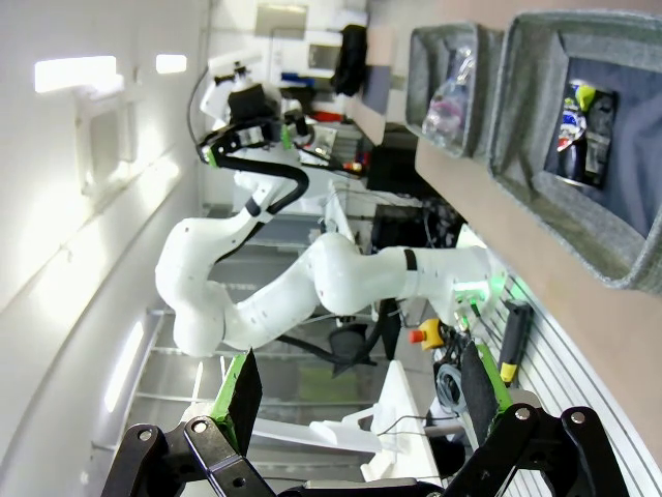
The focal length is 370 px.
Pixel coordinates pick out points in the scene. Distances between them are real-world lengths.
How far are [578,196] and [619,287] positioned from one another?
0.18 meters

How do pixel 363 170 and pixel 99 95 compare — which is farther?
pixel 99 95

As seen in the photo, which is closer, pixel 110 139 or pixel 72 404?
pixel 72 404

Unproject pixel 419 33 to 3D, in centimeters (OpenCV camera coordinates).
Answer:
(18.3, -45.6, 67.5)

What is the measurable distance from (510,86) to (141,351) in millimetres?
3636

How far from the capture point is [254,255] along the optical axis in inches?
191.33

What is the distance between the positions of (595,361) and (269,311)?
63.5 centimetres

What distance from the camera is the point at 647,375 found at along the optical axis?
0.838 ft

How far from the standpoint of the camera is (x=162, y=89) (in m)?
3.67

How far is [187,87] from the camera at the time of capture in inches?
175.22

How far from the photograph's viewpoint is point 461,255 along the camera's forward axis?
0.83m

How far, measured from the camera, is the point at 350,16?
522.0 cm

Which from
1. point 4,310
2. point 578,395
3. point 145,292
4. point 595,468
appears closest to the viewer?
point 595,468

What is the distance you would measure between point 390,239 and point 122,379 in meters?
2.55

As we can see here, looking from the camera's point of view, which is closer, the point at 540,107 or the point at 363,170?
the point at 540,107

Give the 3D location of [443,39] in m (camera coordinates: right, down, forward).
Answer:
(0.235, -0.449, 0.679)

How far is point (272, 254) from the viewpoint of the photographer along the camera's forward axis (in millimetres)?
4950

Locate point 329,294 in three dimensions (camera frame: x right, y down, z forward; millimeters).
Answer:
(-1, 73, 722)

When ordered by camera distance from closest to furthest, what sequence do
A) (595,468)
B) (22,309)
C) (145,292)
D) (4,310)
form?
(595,468)
(4,310)
(22,309)
(145,292)

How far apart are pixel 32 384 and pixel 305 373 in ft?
7.97

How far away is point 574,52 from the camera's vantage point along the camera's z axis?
34.0cm

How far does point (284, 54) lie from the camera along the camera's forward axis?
5218mm

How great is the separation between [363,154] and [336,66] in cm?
67.1
